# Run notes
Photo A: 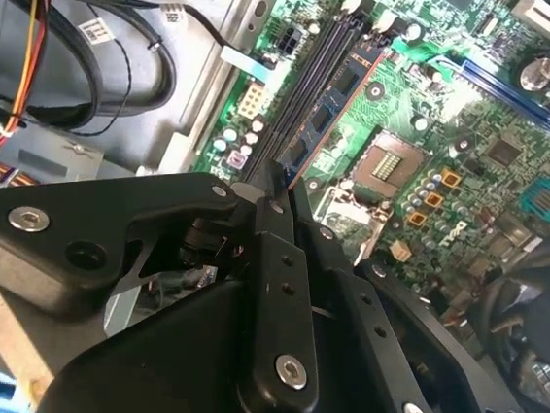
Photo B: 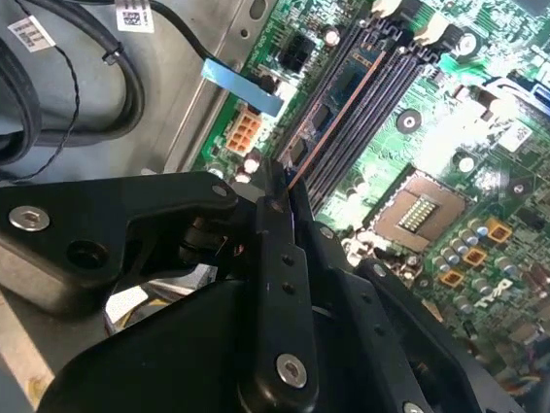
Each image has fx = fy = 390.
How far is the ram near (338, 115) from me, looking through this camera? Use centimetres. The image puts the ram near (338, 115) at a depth of 17.0cm.
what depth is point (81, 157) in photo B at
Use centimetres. Point (81, 157) in photo B is at a depth of 19.9cm.
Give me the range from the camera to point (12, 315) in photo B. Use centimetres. Along the camera's viewing axis, point (12, 315) in photo B is 6.3cm out.
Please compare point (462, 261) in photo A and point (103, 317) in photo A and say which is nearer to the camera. The nearer to the camera, of point (462, 261) in photo A and point (103, 317) in photo A, is point (103, 317) in photo A.
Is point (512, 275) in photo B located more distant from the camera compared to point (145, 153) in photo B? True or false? true
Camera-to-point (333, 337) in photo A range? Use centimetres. The estimated depth of point (333, 337) in photo A from the camera is 8.4cm.
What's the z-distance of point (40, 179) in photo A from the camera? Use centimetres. From where the picture was taken, point (40, 179) in photo A is about 21.7cm away.
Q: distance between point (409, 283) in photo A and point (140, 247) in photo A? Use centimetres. Between point (409, 283) in photo A and point (140, 247) in photo A, the distance is 28.4cm.
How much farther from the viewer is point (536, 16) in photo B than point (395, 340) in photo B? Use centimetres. Point (536, 16) in photo B is farther from the camera than point (395, 340) in photo B by 7.9cm.
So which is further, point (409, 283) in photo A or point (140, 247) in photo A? Ranking point (409, 283) in photo A and point (140, 247) in photo A by depth, the farther comes out as point (409, 283) in photo A.
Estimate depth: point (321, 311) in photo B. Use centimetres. Point (321, 311) in photo B has a depth from the camera of 9.2cm.
